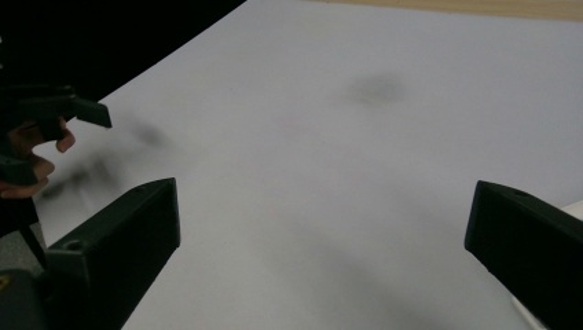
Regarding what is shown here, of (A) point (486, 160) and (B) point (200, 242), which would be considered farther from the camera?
(B) point (200, 242)

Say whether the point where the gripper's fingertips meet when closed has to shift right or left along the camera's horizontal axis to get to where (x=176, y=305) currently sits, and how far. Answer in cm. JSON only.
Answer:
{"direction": "left", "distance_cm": 9.5}

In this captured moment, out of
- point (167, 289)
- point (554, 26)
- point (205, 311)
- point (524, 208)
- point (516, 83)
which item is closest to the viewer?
point (524, 208)

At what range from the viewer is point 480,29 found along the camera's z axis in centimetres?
32.2

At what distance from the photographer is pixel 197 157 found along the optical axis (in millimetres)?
330

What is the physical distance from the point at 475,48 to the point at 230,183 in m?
0.283

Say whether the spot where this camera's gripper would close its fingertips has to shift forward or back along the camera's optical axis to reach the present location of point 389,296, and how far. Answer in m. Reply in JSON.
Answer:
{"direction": "forward", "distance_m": 0.071}

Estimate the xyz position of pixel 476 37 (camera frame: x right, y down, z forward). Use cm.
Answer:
(19.7, -13.5, 31.5)

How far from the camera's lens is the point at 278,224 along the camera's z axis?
0.795ft

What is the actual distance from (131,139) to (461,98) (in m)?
0.392

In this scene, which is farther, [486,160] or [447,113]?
[447,113]

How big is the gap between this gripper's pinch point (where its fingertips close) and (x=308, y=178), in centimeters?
15.2

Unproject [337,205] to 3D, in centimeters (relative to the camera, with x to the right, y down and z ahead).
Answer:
(3.7, 3.2, 23.6)

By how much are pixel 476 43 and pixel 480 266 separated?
0.242 meters

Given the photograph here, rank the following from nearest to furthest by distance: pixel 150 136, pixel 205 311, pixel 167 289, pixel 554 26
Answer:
pixel 205 311 → pixel 167 289 → pixel 554 26 → pixel 150 136

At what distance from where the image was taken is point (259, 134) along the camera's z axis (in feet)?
1.063

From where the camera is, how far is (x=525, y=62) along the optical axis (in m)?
0.271

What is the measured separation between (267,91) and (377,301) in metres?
0.270

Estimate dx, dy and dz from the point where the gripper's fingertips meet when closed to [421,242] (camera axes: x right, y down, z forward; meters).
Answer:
(0.078, 0.045, 0.086)

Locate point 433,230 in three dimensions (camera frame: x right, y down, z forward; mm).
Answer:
(96, 44, 200)

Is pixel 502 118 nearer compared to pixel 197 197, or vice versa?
pixel 502 118

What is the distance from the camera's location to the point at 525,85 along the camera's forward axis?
0.253 meters

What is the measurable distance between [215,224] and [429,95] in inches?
9.10

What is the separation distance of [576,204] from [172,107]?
16.73 inches

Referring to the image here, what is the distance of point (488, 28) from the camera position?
0.318 meters

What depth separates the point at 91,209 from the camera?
327 mm

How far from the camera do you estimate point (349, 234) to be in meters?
0.218
